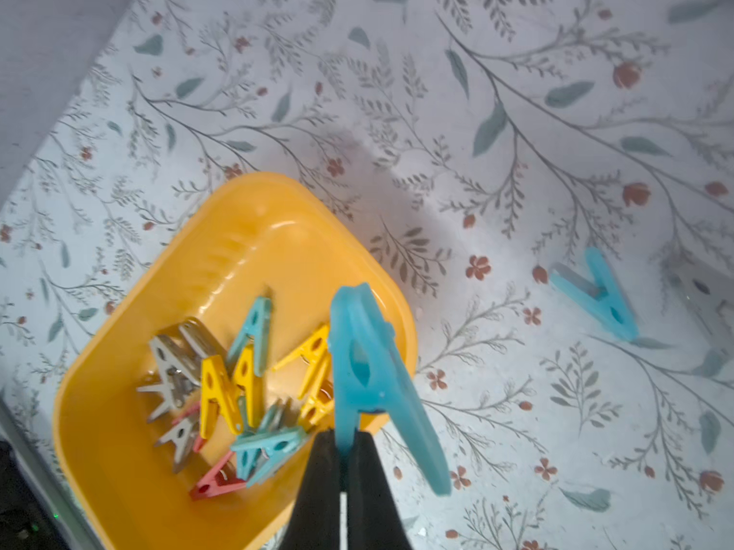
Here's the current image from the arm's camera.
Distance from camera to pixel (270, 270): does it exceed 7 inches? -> yes
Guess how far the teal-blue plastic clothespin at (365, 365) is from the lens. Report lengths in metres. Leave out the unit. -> 0.090
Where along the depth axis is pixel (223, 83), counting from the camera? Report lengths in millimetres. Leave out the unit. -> 274
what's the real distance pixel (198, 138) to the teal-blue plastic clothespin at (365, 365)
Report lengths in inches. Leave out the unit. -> 10.9
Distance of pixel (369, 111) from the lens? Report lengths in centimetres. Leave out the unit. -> 25.3
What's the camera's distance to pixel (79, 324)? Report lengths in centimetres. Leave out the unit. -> 28.9
